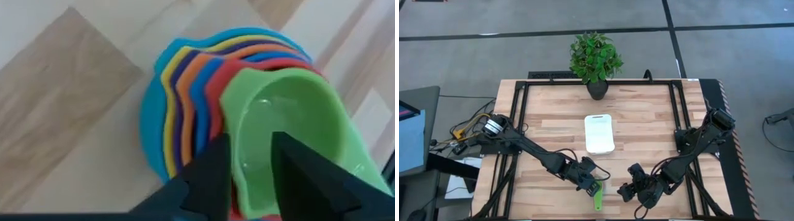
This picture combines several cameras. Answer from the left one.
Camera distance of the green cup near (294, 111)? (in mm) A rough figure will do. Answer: 136 mm.
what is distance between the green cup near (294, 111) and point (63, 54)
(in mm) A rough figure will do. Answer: 107 mm.
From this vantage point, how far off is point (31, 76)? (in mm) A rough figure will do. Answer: 152 mm.
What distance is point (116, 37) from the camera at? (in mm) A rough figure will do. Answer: 165 mm.
